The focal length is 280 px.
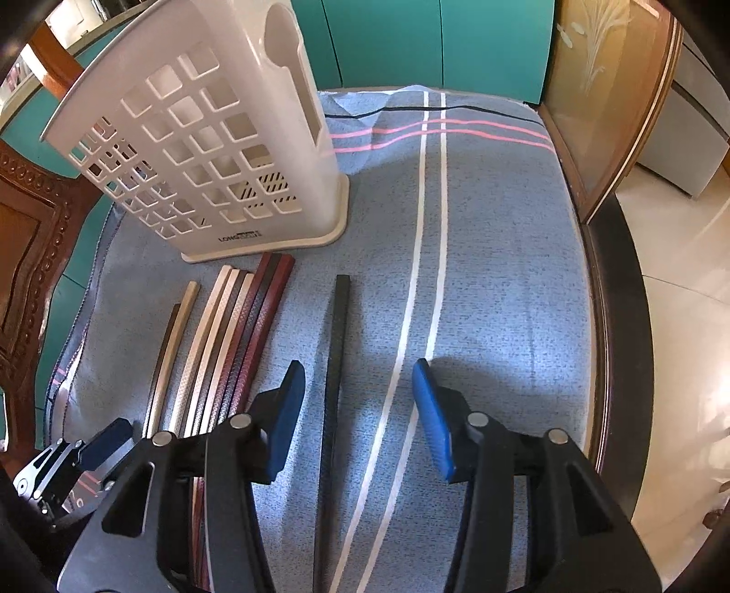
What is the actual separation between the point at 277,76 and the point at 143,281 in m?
0.193

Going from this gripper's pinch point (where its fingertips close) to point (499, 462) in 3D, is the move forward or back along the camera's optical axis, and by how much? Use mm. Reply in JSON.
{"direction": "back", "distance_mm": 71}

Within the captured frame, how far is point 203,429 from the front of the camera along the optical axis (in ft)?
0.435

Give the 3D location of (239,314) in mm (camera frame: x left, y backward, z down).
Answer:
(72, -156, 10)

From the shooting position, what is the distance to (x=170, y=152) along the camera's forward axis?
4.07 inches

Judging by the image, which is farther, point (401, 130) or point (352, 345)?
point (401, 130)

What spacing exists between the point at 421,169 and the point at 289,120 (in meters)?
0.101

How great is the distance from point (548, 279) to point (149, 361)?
25.9 centimetres

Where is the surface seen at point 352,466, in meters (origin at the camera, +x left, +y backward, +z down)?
(0.004, -0.115, 0.080)

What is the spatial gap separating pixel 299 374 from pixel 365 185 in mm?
128

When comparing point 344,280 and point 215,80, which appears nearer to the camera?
point 215,80

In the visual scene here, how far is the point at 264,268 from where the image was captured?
0.535 ft

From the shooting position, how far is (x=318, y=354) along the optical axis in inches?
5.53

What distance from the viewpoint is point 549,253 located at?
0.133 m

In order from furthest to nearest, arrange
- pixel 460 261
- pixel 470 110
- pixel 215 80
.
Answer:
pixel 470 110, pixel 460 261, pixel 215 80

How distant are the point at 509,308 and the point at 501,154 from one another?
115 mm

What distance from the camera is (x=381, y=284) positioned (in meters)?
0.149

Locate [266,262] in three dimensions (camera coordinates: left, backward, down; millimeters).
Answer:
(58, -165, -22)

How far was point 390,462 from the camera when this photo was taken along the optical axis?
113 millimetres

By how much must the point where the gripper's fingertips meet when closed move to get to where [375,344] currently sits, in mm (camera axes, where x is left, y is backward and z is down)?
(-6, -8, -13)

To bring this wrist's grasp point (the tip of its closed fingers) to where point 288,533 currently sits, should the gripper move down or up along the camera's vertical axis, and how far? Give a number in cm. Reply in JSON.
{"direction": "down", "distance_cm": 8.5}

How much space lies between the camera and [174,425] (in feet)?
0.440

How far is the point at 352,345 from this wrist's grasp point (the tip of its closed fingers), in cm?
1.7

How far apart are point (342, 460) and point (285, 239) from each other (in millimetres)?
128

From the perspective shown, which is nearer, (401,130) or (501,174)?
(501,174)

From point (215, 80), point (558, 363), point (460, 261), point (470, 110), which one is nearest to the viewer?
point (215, 80)

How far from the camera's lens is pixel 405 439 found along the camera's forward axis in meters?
0.116
